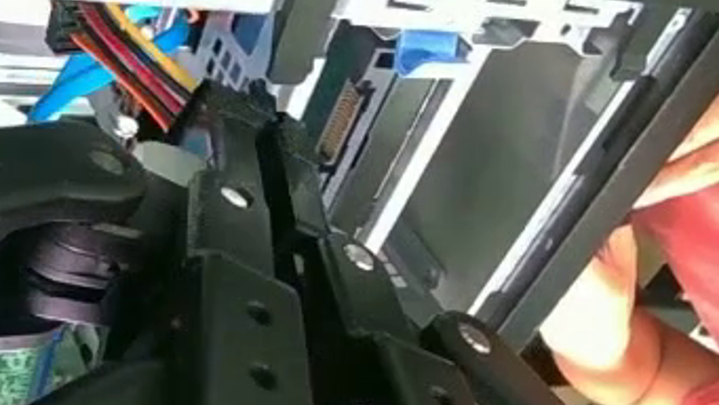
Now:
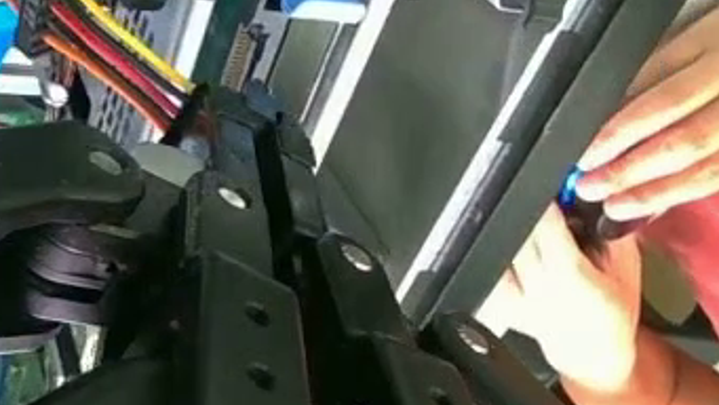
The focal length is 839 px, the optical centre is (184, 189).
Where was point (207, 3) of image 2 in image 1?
[320, 61]
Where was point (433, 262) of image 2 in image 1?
[503, 284]
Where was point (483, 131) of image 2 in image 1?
[561, 166]
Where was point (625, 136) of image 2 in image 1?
hidden
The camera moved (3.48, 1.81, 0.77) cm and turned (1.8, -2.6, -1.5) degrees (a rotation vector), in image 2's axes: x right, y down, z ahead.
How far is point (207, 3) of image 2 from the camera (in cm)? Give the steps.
Same point in image 1: (320, 61)
Lens distortion: small
Corrected for the turn = (320, 61) rotated by (-1.8, 2.6, 1.5) degrees = (362, 91)
Parallax in x = 362 - 207 = 155 px
Pixels from centre = 362 - 184 = 178 px
Depth = (focal length · move right - pixels from centre · move ahead) / parallax = (839 · 3.48 - 178 · 0.77) / 155 = (2919.72 - 137.06) / 155 = 2782.66 / 155 = 18.0 cm
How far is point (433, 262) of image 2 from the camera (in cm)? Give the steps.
Same point in image 1: (503, 284)
Lens distortion: small
Corrected for the turn = (503, 284) rotated by (-1.8, 2.6, 1.5) degrees = (546, 322)
Parallax in x = 546 - 433 = 113 px
Pixels from centre = 546 - 184 = 362 px
Depth = (focal length · move right - pixels from centre · move ahead) / parallax = (839 · 3.48 - 362 · 0.77) / 113 = (2919.72 - 278.74) / 113 = 2640.98 / 113 = 23.4 cm
